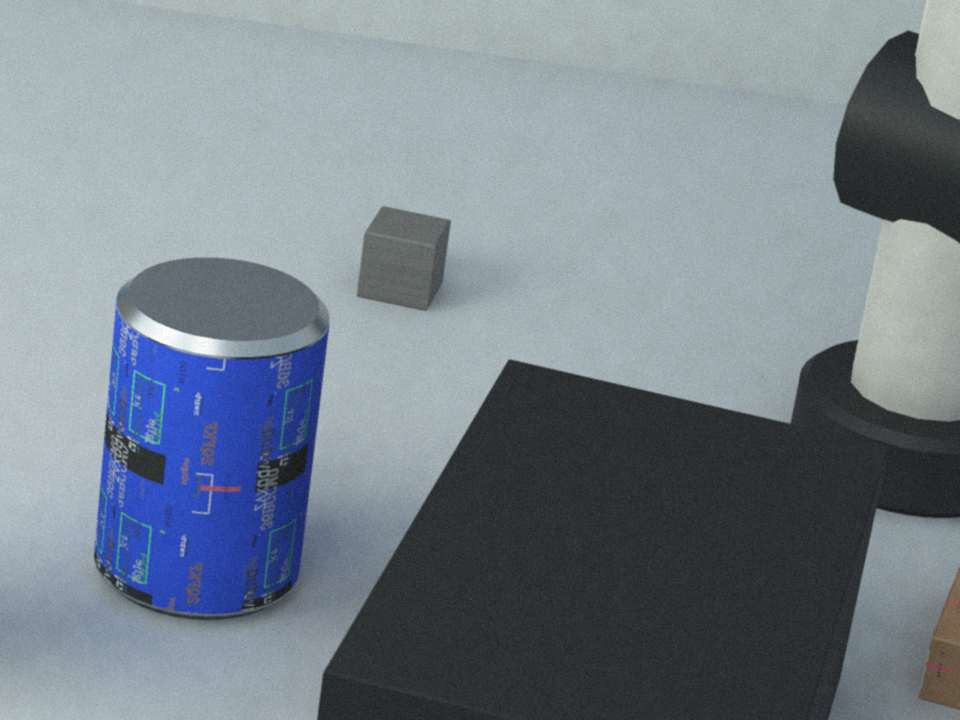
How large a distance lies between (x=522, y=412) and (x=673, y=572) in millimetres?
108

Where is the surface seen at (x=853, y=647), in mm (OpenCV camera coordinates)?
(136, 105, 1130)

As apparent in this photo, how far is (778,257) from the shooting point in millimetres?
1441

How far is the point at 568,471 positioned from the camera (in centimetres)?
101.9

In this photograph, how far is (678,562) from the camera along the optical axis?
3.195 ft

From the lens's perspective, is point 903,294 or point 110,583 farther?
point 903,294

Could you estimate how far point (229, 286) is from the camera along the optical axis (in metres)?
1.078

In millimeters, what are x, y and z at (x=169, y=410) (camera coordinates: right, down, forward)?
(-105, 17, 1049)

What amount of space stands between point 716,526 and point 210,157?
0.526 meters

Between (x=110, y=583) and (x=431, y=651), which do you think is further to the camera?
(x=110, y=583)

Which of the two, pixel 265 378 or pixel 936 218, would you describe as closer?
pixel 265 378

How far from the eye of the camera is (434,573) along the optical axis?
0.948 meters

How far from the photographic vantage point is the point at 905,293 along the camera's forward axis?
47.66 inches

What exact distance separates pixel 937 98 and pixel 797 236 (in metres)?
0.293

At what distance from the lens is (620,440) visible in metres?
1.044

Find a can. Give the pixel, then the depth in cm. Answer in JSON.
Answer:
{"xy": [209, 436], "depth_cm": 105.1}

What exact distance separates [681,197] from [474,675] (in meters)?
0.625

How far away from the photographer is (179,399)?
1046mm
